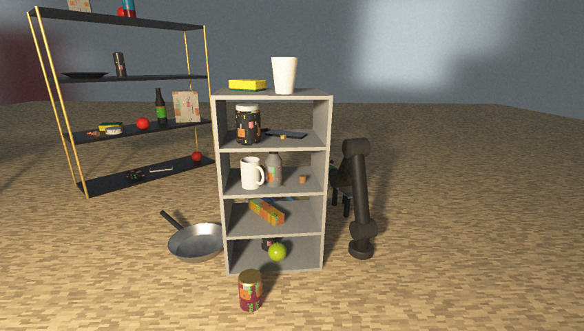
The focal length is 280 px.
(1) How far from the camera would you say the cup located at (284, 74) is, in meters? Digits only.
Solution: 0.82
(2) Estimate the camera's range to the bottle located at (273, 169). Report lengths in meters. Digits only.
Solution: 0.93
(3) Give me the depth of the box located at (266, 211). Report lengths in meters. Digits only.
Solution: 1.04
